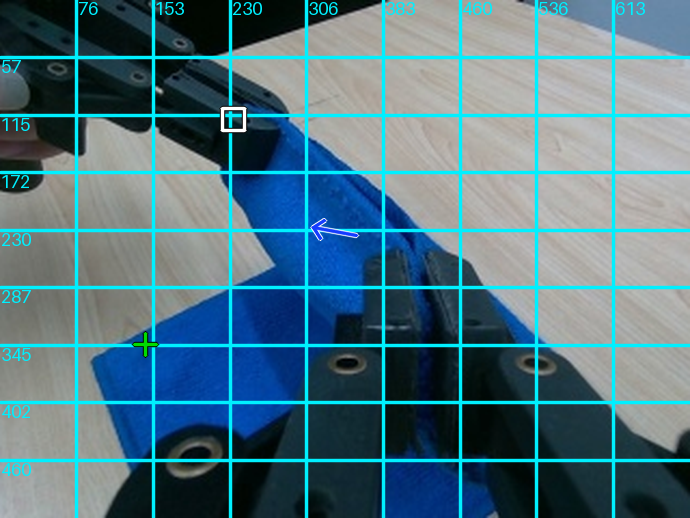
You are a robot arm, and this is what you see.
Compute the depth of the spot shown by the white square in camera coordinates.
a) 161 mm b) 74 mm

a)

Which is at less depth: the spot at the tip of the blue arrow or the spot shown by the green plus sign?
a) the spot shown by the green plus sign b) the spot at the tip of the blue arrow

b)

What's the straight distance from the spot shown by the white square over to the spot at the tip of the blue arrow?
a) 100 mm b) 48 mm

b)

